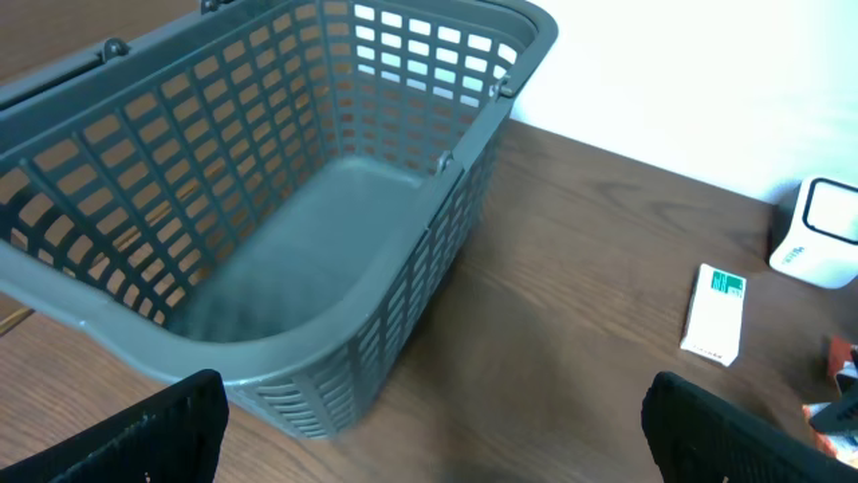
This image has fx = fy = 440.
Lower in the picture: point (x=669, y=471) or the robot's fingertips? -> point (x=669, y=471)
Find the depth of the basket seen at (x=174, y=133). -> 38.5 cm
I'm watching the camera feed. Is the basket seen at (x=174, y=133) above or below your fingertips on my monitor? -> above
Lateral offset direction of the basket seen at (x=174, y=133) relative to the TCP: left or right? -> left
